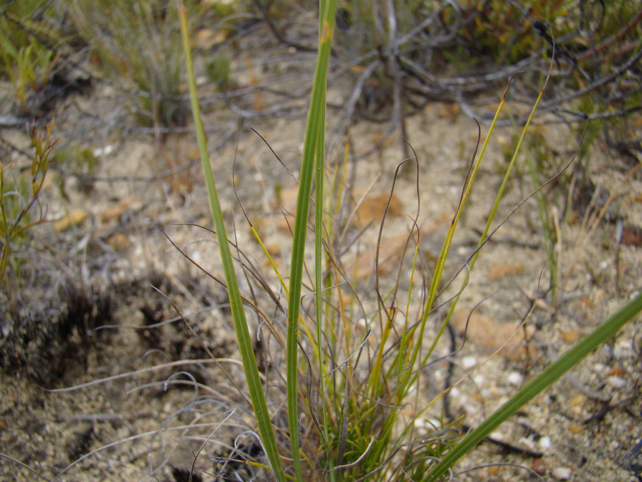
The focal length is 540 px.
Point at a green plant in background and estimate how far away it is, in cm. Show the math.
Position in the image: (75, 167)
Endpoints: (71, 146), (86, 193)
Span in the image = √((86 - 71)² + (193 - 146)²) = 49 px
Physical span ≈ 5.2 cm
Depth = focal length × physical span / span in the image = 540 × 5.2 / 49 = 57.3 cm
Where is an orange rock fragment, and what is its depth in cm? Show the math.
Position in the image: (495, 335)
Endpoints: (452, 318), (538, 354)
Span in the image = √((538 - 452)² + (354 - 318)²) = 93 px
Physical span ≈ 6.9 cm
Depth = focal length × physical span / span in the image = 540 × 6.9 / 93 = 40.1 cm
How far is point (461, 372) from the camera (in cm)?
38.4
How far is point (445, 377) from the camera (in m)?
0.38
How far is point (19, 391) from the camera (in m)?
0.35
